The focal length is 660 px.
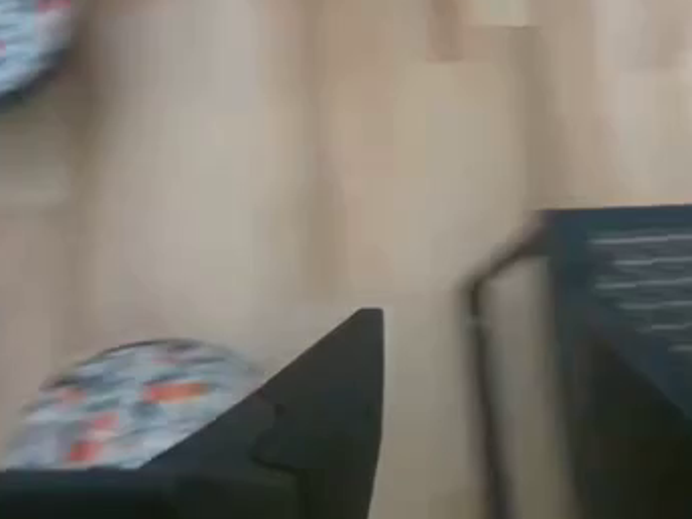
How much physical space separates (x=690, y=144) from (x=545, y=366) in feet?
0.561

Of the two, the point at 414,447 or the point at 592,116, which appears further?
the point at 592,116

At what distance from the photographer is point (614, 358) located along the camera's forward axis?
8.3cm

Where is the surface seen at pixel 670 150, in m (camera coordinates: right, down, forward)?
(0.202, -0.067, 0.383)

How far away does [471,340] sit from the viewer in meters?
0.353

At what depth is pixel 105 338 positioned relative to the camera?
0.345 metres

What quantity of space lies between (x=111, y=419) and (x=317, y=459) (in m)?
0.280

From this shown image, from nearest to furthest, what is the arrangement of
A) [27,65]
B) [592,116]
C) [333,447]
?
1. [333,447]
2. [27,65]
3. [592,116]

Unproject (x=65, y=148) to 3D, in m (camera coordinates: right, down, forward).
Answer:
(-0.148, -0.060, 0.364)

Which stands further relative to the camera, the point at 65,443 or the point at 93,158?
the point at 93,158

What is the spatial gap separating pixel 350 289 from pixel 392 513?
115 millimetres

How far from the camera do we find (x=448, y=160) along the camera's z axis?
0.374 metres

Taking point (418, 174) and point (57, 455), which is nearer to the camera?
point (57, 455)

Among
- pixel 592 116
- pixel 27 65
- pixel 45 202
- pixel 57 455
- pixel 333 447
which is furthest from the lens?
pixel 592 116

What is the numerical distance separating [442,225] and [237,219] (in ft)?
0.370

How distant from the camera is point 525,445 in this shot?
13.53 inches

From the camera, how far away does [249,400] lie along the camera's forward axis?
7.1 cm

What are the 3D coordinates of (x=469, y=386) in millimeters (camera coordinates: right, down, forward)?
(66, 68, 349)

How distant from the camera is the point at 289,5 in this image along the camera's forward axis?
38.8cm

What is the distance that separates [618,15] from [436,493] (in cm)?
31.3

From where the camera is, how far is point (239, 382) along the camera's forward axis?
29.8 centimetres

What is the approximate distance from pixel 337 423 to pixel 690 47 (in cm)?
42.9

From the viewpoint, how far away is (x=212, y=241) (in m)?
0.358
